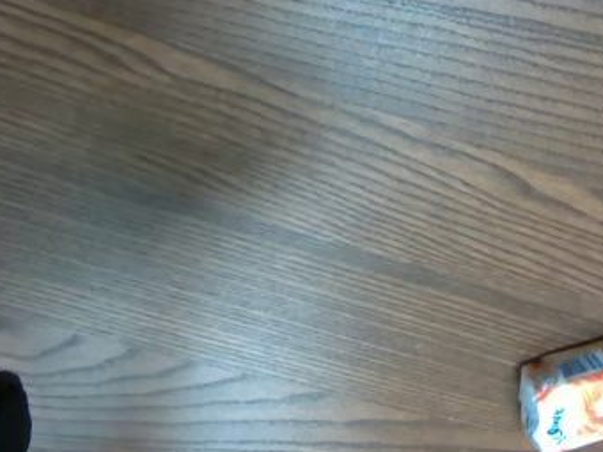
- What about the packet located at column 579, row 387, within 15cm of the jaw tips?
a. No
b. Yes
- a.
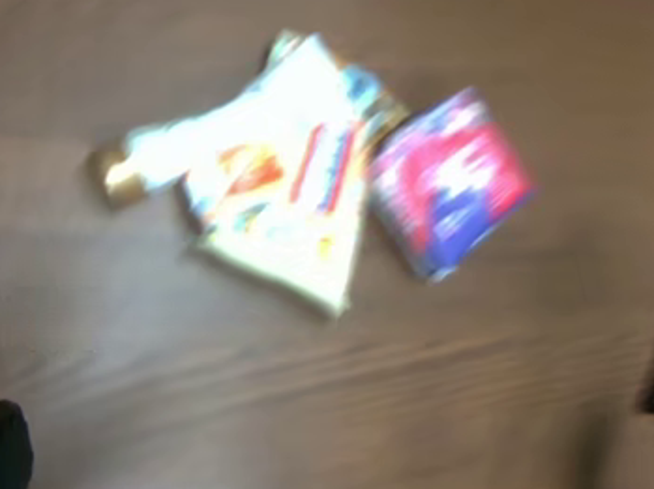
- What about the packet located at column 450, row 180, within 60cm of the jaw tips?
a. No
b. Yes
- b.
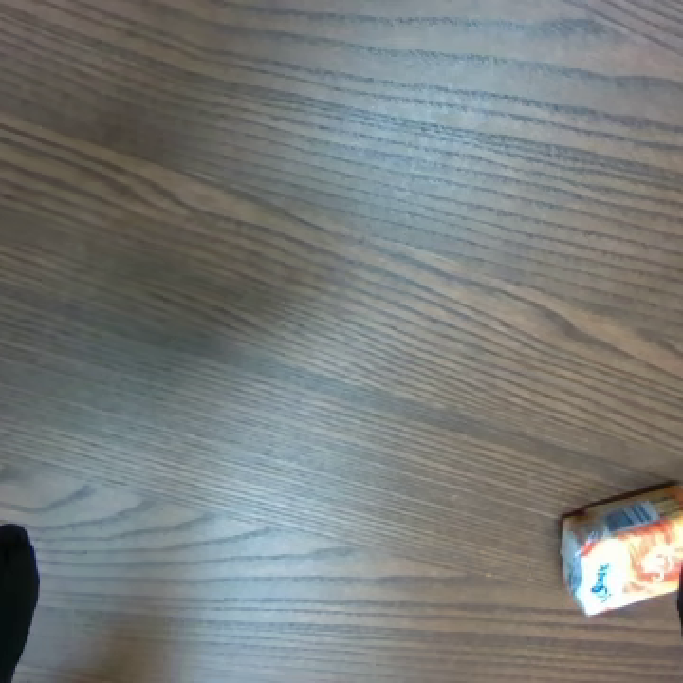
- What about the packet located at column 625, row 539, within 10cm of the jaw tips?
a. No
b. Yes
- a.
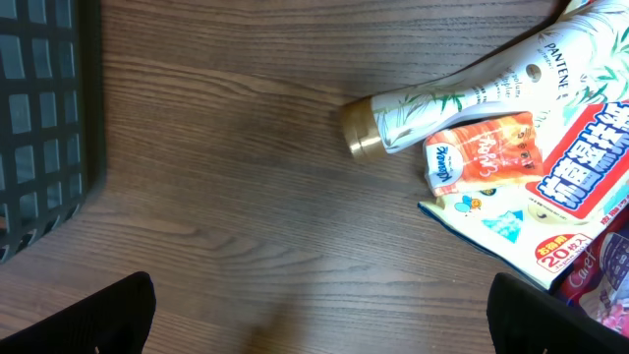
- What about the packet located at column 484, row 156, within 9cm of the jaw tips?
a. No
b. Yes
- a.
